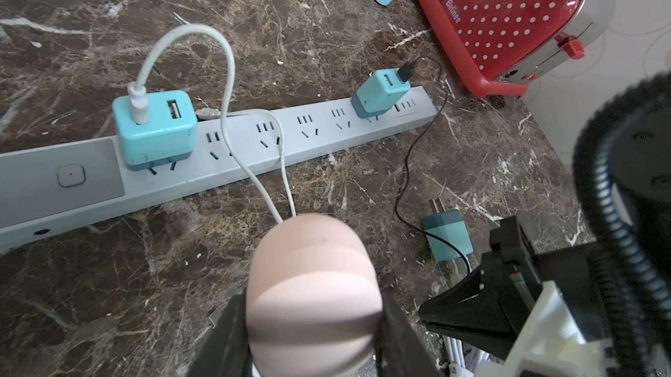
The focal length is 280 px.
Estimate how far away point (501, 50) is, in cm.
42.5
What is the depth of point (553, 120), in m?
0.602
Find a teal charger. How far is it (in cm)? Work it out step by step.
Pixel: (159, 142)
Edge pixels: (151, 93), (162, 163)
Span in the image = √((162 − 151)² + (163 − 93)²) = 71 px
Real span ≈ 4.2 cm
Distance = focal length × real span ÷ span in the image = 280 × 4.2 ÷ 71 = 16.6 cm
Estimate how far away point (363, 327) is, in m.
0.081
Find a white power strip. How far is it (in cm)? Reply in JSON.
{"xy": [2, 187], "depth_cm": 15.1}
